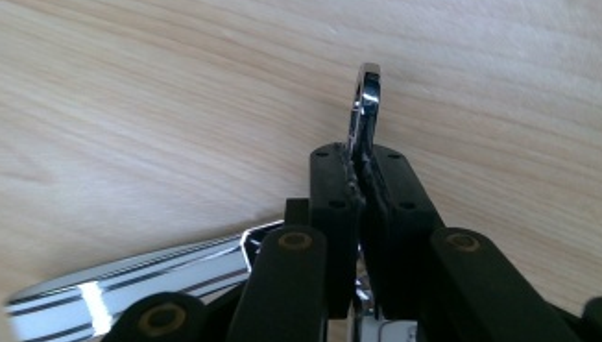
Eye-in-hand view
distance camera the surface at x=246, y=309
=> 2.3 inches.
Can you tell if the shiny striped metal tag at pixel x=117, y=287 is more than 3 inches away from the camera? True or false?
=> True.
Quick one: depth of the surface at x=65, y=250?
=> 5.3 inches.
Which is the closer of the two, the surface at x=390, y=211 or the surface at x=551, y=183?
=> The surface at x=390, y=211.
